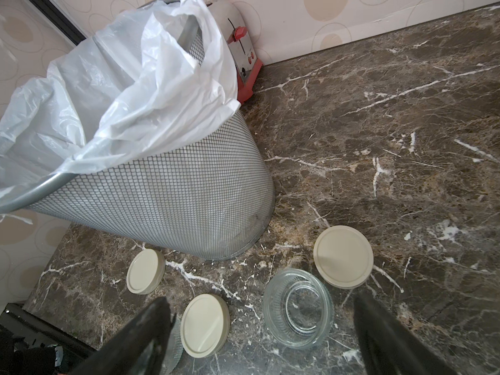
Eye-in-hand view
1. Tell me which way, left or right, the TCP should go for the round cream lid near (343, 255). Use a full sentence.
Relative to my fingers, the round cream lid near (343, 255) is on my right.
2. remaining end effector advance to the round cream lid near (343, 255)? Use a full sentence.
The along-axis distance from the fingertips to the round cream lid near (343, 255) works out to 16.0 cm.
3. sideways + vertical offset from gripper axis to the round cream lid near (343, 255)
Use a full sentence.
The gripper should go 11.1 cm to the right and 12.4 cm down.
